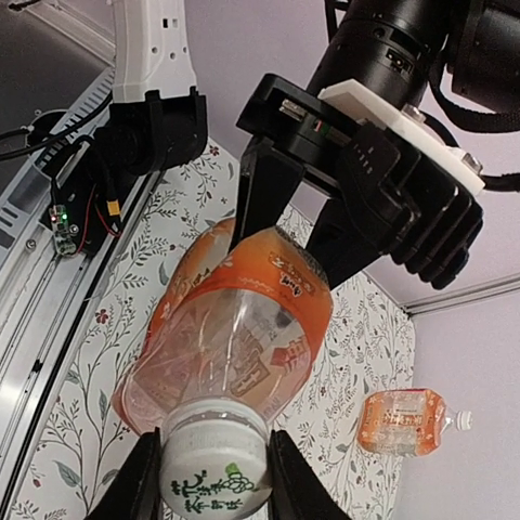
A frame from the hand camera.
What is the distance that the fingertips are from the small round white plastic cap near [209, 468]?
1.8 cm

